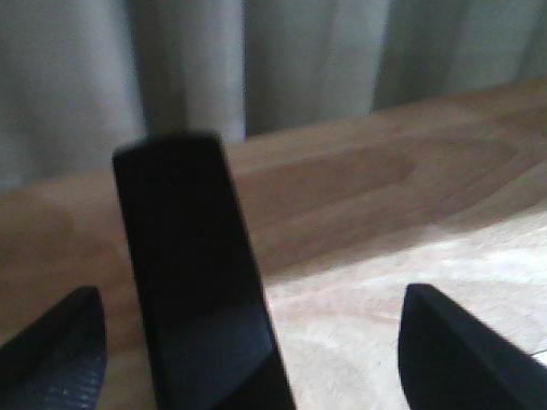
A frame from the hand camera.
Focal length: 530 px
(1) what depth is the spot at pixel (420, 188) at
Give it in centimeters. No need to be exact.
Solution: 29cm
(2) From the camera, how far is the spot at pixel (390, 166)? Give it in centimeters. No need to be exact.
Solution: 30cm
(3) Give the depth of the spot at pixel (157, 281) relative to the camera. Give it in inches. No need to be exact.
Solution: 7in
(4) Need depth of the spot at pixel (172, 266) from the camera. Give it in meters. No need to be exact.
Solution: 0.17m
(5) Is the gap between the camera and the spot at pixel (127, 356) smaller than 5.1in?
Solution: No
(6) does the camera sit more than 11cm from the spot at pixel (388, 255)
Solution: Yes
